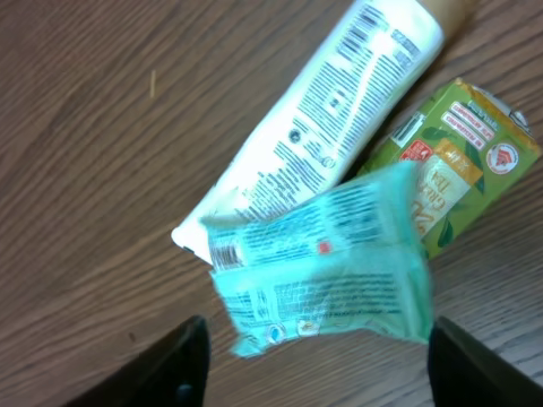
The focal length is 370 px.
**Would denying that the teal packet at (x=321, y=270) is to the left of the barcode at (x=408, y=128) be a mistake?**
yes

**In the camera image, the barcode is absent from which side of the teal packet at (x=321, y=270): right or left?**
left

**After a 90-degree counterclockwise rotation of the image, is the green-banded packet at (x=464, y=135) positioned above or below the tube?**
above

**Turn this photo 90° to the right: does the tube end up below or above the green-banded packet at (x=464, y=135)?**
above

